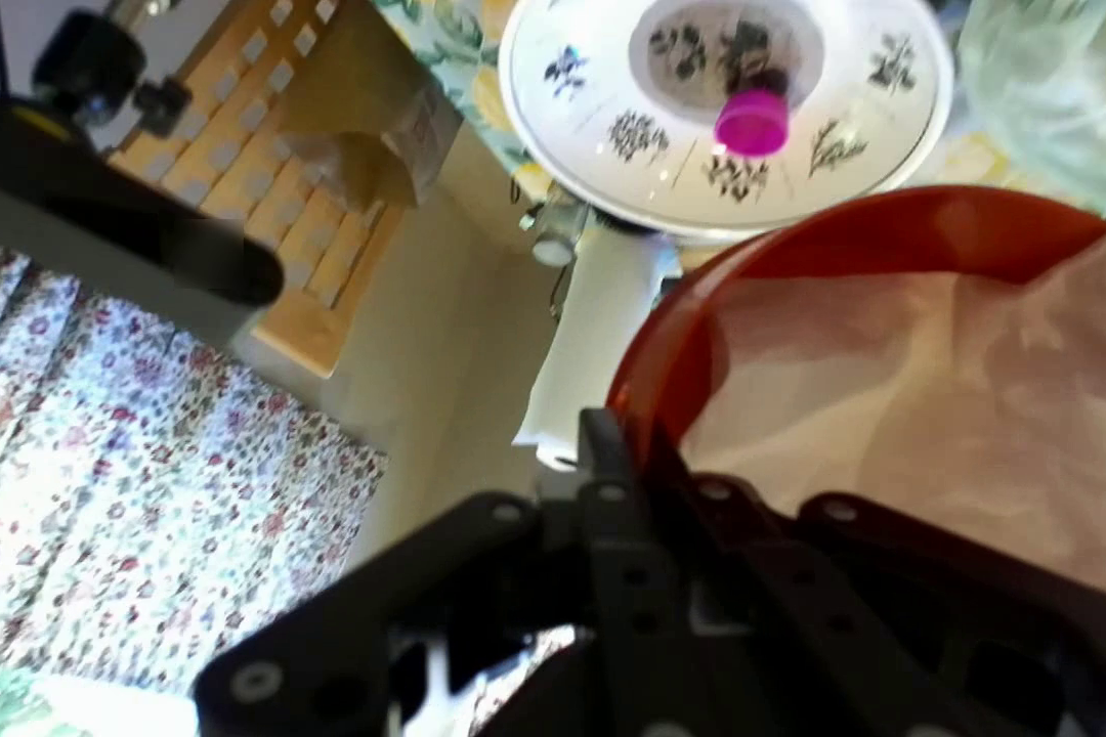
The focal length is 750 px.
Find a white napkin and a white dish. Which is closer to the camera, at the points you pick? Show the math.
White napkin: pixel (917, 410), depth ≈ 19.0 cm
White dish: pixel (547, 133), depth ≈ 68.9 cm
Compare the depths: 19.0 < 68.9
Answer: white napkin
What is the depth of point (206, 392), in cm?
173.7
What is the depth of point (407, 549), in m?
0.11
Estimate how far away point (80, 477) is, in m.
1.51
